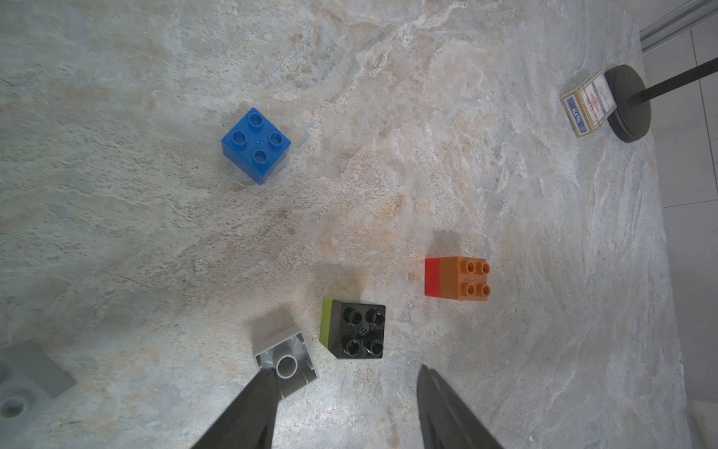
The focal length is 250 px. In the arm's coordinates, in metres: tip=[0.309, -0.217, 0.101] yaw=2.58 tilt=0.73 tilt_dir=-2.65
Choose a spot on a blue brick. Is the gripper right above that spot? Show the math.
Blue brick: pixel (256, 146)
Where the gripper would land: (305, 339)
Offset right in the picture ~ -0.034 m
Offset up in the picture ~ 0.114 m
Picture right, in the arm's axes = (cos(yaw), sin(yaw)) = (cos(2.58), sin(2.58)) = (-0.846, 0.533)
Picture up, in the arm's axes = (-sin(yaw), cos(yaw)) = (-0.533, -0.846)
Move = offset right * picture right + offset up * picture up = -0.034 * (-0.846, 0.533) + 0.114 * (-0.533, -0.846) = (-0.032, -0.115) m
Target = tip + move = (0.309, -0.217) + (-0.032, -0.115) = (0.277, -0.332) m
Distance to move = sqrt((-0.032)**2 + (-0.115)**2) = 0.119 m
Lined up (within 0.02 m)? 0.119 >= 0.02, so no
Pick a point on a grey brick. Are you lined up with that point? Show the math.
Grey brick: pixel (286, 359)
Where the gripper would land: (305, 339)
Offset right in the picture ~ -0.010 m
Offset up in the picture ~ -0.010 m
Picture right, in the arm's axes = (cos(yaw), sin(yaw)) = (cos(2.58), sin(2.58)) = (-0.846, 0.533)
Picture up, in the arm's axes = (-sin(yaw), cos(yaw)) = (-0.533, -0.846)
Move = offset right * picture right + offset up * picture up = -0.010 * (-0.846, 0.533) + (-0.010) * (-0.533, -0.846) = (0.014, 0.003) m
Target = tip + move = (0.309, -0.217) + (0.014, 0.003) = (0.323, -0.214) m
Distance to move = sqrt(0.014**2 + 0.003**2) = 0.014 m
Lined up (within 0.02 m)? 0.014 < 0.02, so yes
